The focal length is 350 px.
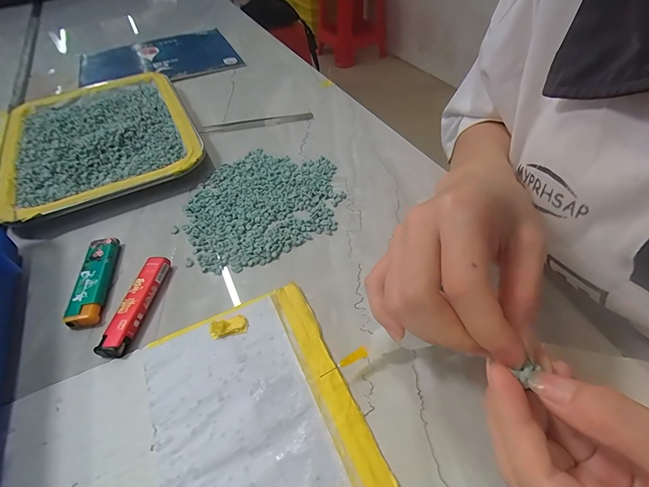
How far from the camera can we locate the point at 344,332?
236 mm

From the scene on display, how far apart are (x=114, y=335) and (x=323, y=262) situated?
0.152 metres

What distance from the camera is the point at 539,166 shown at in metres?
0.225

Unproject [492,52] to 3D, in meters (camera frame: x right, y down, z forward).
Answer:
(0.133, -0.152, 0.280)

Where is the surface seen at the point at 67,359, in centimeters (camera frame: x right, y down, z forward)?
(-17.2, 7.7, 23.6)

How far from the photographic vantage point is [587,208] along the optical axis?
0.659 ft

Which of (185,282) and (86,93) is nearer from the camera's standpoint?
(185,282)

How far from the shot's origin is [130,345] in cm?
23.5

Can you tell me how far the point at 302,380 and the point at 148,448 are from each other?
90mm

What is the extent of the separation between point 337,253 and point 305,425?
0.425 feet

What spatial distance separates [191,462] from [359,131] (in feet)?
1.151

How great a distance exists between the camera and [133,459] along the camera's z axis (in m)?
0.190

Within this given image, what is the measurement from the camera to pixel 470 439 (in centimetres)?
18.8

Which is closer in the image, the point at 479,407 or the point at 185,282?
the point at 479,407

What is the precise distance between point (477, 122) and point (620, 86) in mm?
165

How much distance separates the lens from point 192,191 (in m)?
0.344

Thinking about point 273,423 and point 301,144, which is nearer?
point 273,423

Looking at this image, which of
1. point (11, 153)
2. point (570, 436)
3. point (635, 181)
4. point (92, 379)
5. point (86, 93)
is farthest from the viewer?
point (86, 93)

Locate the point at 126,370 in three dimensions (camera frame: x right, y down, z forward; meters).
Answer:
(-0.126, 0.081, 0.224)

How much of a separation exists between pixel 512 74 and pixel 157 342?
1.098ft

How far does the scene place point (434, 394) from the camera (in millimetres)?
205

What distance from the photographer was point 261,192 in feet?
1.098

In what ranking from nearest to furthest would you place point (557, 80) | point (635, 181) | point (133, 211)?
point (635, 181)
point (557, 80)
point (133, 211)
